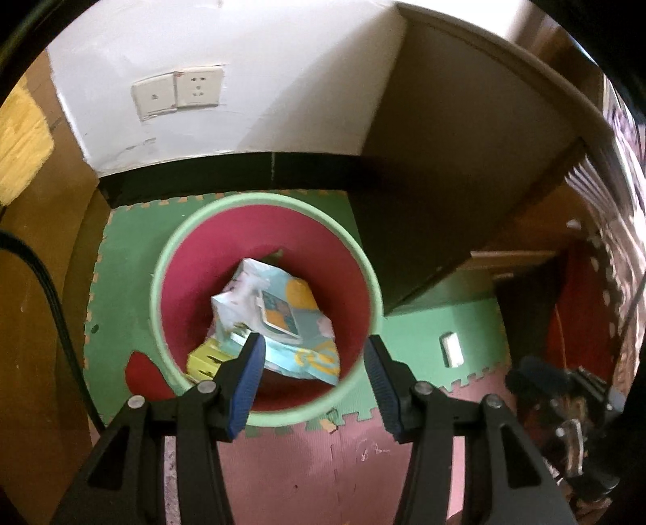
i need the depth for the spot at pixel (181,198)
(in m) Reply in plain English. Somewhere near 0.564 m.
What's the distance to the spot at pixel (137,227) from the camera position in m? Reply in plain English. Maybe 0.514 m.
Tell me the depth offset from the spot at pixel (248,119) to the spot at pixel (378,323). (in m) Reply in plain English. My estimate is -0.178 m.
